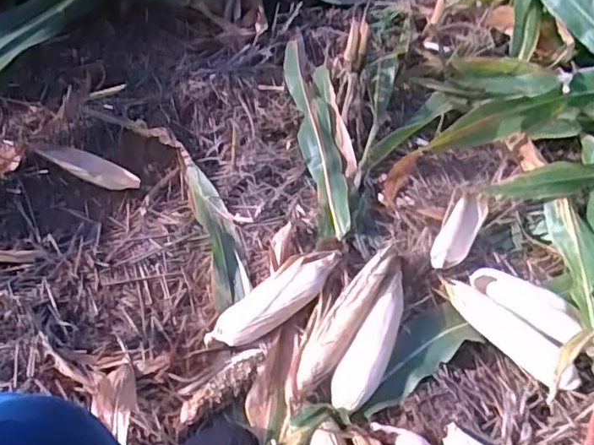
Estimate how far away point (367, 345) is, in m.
0.868
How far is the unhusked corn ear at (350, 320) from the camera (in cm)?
89.9
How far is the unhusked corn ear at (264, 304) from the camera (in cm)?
93.6
